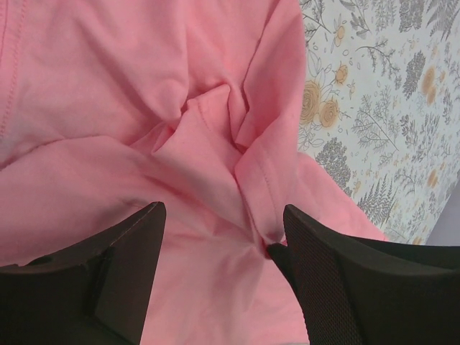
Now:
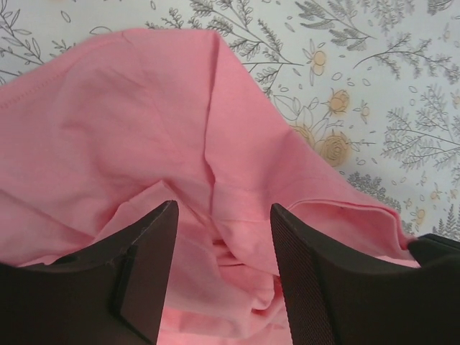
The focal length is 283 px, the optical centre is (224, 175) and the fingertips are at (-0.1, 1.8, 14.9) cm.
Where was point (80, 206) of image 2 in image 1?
[166, 86]
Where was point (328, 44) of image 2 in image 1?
[347, 24]
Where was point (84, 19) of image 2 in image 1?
out of view
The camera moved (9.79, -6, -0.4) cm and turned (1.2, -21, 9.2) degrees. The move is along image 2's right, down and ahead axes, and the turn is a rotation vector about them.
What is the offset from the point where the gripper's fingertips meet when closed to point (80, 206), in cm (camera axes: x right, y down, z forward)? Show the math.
Same point in image 1: (166, 86)
Lens distortion: small
Corrected for the turn = (166, 86) rotated by (-1.2, 21, -9.2) degrees = (258, 96)
Parallax in x = 258 - 80 = 178 px
Pixels from centre = 258 - 224 = 34 px
Depth = (focal length * move right - pixels from centre * move ahead) / parallax = (283 * 9.79 - 34 * (-0.4)) / 178 = (2770.57 - (-13.6)) / 178 = 2784.17 / 178 = 15.6 cm
Right of the camera = (x - centre x) * depth / focal length = (80 - 224) * 15.6 / 283 = -7.9 cm
Down from the camera = (y - centre y) * depth / focal length = (206 - 175) * 15.6 / 283 = 1.7 cm
From the fingertips = (right, down, depth) - fingertips = (-7.9, 1.7, 15.6) - (-0.1, 1.8, 14.9) = (-7.8, -0.1, 0.7) cm
Would the fingertips close on that exact spot? no
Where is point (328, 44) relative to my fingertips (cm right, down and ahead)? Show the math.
Same point in image 1: (347, 24)
Lens distortion: small
Corrected for the turn = (347, 24) rotated by (-1.2, 21, -9.2) degrees = (462, -38)
Parallax in x = 462 - 328 = 134 px
Pixels from centre = 462 - 224 = 238 px
Depth = (focal length * move right - pixels from centre * move ahead) / parallax = (283 * 9.79 - 238 * (-0.4)) / 134 = (2770.57 - (-95.2)) / 134 = 2865.77 / 134 = 21.4 cm
Right of the camera = (x - centre x) * depth / focal length = (328 - 224) * 21.4 / 283 = 7.9 cm
Down from the camera = (y - centre y) * depth / focal length = (44 - 175) * 21.4 / 283 = -9.9 cm
From the fingertips = (right, down, depth) - fingertips = (7.9, -9.9, 21.4) - (-0.1, 1.8, 14.9) = (8.0, -11.7, 6.5) cm
Would the fingertips close on that exact spot? no
